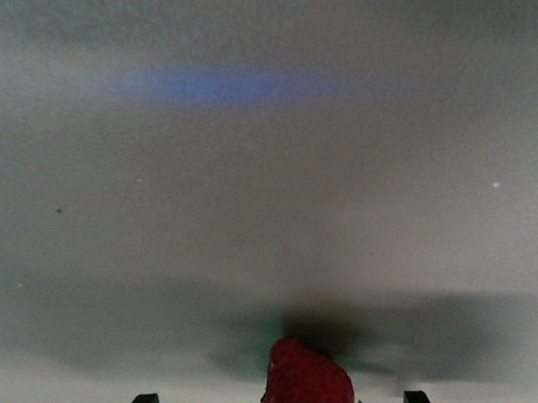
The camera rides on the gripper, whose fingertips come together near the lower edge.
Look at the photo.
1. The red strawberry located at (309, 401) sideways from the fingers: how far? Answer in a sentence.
It comes to 0.010 meters right.
